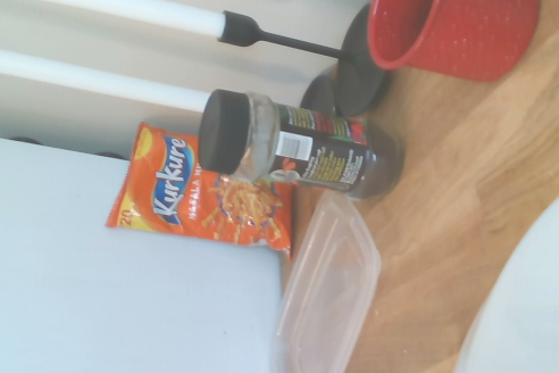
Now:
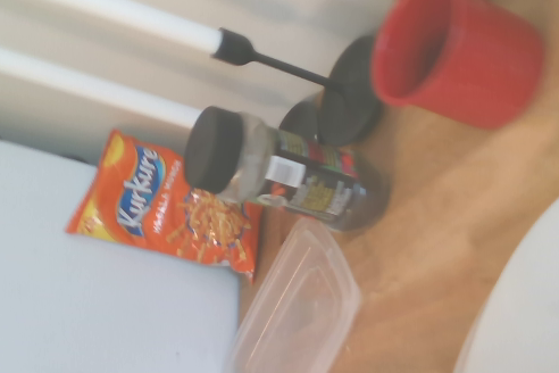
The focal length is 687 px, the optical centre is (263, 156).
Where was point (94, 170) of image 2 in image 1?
[127, 164]
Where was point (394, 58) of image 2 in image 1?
[386, 22]
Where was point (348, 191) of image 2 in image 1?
[359, 159]
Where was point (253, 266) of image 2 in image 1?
[289, 242]
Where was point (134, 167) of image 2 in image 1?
[164, 158]
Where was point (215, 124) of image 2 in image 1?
[220, 106]
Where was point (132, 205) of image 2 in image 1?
[166, 194]
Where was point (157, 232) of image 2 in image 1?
[192, 218]
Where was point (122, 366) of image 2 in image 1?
[169, 348]
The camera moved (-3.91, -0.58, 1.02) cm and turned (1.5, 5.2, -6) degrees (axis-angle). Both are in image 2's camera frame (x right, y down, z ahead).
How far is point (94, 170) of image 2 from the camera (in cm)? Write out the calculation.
In image 1: (127, 164)
Lens distortion: small
With the camera's turn undone = (127, 164) rotated by (-1.5, -5.2, 6) degrees = (60, 164)
Parallax in x = 60 - 94 = -34 px
Pixels from centre = 60 - 263 = -203 px
Depth = (focal length · move right - pixels from centre · move ahead) / parallax = (687 · (-3.91) - (-203) · 1.02) / (-34) = (-2686.17 - (-207.06)) / (-34) = -2479.11 / (-34) = 72.9 cm
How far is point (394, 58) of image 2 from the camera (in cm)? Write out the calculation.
In image 1: (386, 22)
Lens distortion: small
With the camera's turn undone = (386, 22) rotated by (-1.5, -5.2, 6) degrees = (334, 52)
Parallax in x = 334 - 394 = -60 px
Pixels from centre = 334 - 263 = 71 px
Depth = (focal length · move right - pixels from centre · move ahead) / parallax = (687 · (-3.91) - 71 · 1.02) / (-60) = (-2686.17 - 72.42) / (-60) = -2758.59 / (-60) = 46.0 cm
